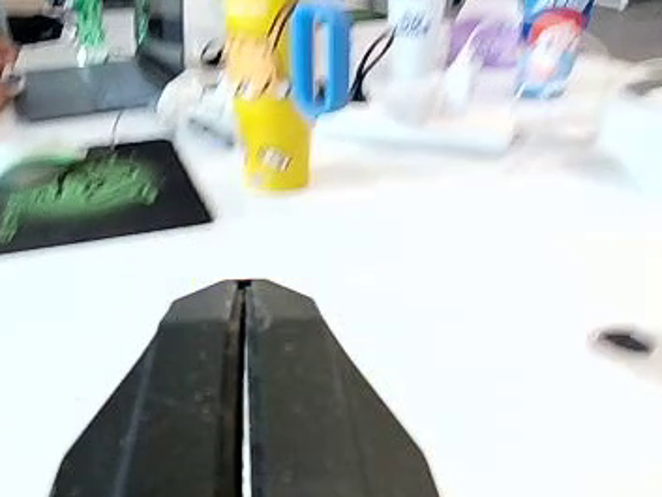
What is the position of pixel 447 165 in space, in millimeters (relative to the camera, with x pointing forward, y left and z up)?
(631, -120, 87)

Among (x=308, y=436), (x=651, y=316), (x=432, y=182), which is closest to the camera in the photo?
(x=308, y=436)

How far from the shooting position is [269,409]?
6.2cm

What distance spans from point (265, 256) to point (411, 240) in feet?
0.400

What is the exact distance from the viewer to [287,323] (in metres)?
0.077

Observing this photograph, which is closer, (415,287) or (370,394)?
(370,394)

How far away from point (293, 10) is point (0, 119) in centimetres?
54.0

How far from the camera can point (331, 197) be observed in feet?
1.825

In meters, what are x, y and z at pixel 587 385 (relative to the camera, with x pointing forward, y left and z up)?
(0.344, -0.140, -0.077)

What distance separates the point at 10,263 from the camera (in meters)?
0.434

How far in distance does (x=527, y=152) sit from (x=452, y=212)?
18.4cm

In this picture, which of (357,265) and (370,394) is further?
(357,265)

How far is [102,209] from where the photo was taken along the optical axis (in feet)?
1.716

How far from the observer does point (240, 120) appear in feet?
1.757

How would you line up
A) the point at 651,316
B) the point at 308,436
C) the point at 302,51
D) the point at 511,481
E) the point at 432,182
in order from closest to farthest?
1. the point at 308,436
2. the point at 511,481
3. the point at 651,316
4. the point at 302,51
5. the point at 432,182

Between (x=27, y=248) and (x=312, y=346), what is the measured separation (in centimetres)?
46.1

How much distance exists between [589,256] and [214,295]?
438 mm

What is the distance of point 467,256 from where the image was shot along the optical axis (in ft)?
1.526

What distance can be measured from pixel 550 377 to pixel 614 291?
11.5 cm

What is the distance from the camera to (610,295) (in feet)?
1.389

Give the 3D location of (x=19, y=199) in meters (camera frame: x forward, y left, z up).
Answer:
(0.534, 0.314, 0.050)

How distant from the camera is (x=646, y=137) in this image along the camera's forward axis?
56.7 cm
